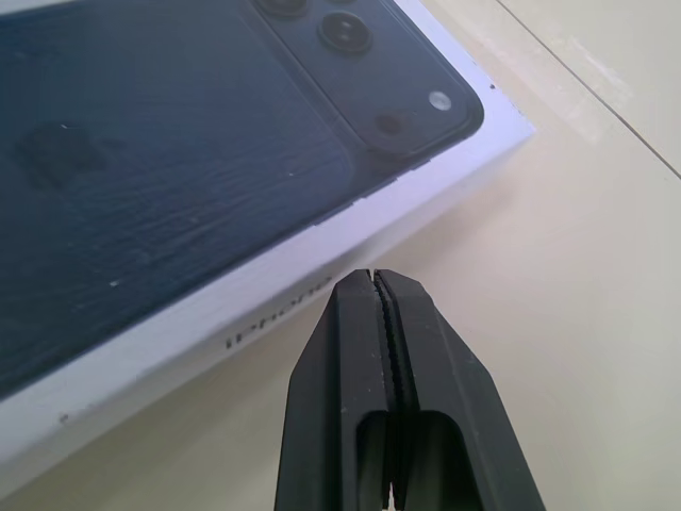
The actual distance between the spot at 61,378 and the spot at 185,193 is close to 0.040 m.
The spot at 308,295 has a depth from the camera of 0.094 m.
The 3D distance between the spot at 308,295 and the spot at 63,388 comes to 0.048 m.
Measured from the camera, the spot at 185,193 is 0.085 m away.
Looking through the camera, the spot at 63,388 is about 0.068 m away.
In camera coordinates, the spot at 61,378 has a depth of 0.069 m.
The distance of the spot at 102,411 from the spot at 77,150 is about 0.051 m.
